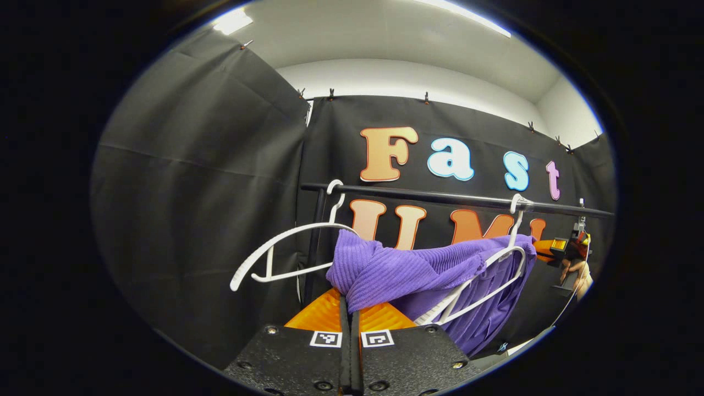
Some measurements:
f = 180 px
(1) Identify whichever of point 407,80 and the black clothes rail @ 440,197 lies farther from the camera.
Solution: Point 407,80
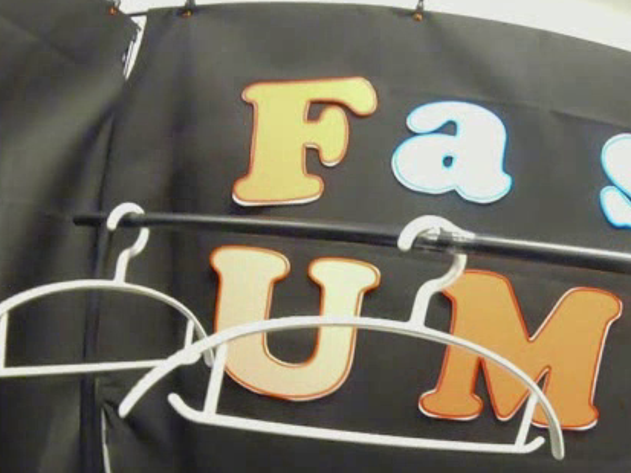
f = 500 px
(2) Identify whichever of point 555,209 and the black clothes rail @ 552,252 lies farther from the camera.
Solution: Point 555,209
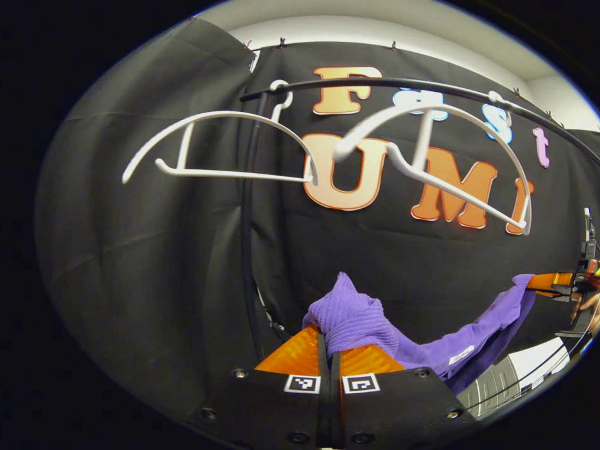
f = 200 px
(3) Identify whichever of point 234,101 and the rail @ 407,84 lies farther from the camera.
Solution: Point 234,101
